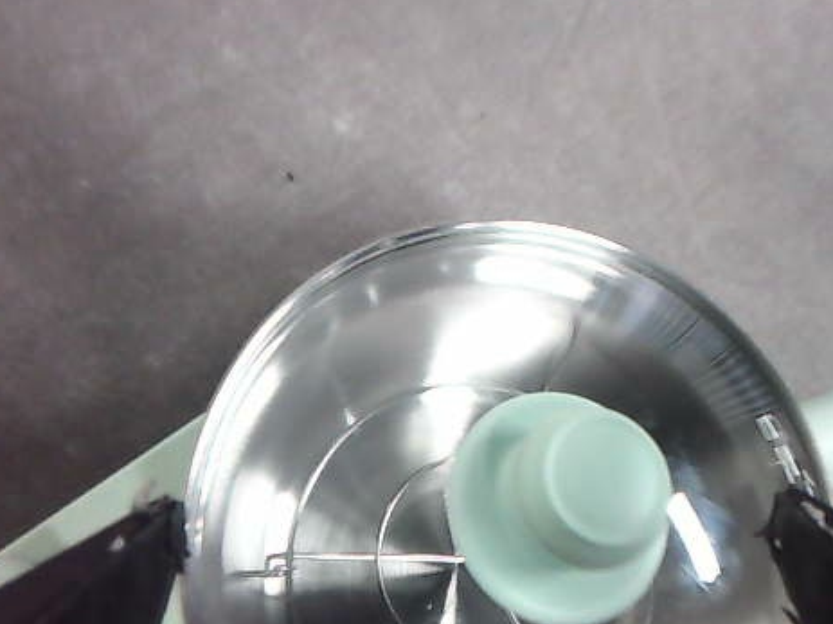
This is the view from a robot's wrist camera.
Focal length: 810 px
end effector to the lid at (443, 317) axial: 10 cm
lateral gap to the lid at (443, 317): Left: 1 cm
